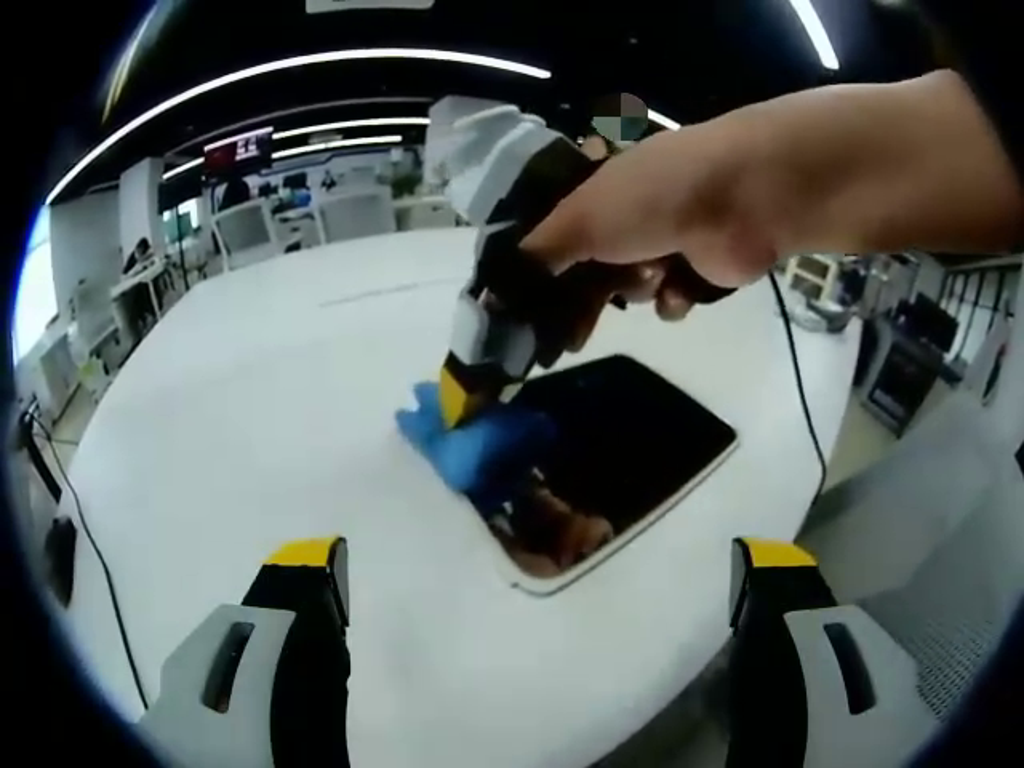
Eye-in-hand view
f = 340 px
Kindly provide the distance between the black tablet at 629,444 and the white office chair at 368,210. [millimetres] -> They're about 1800 millimeters apart.
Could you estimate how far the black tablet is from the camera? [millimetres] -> 243 millimeters, roughly.
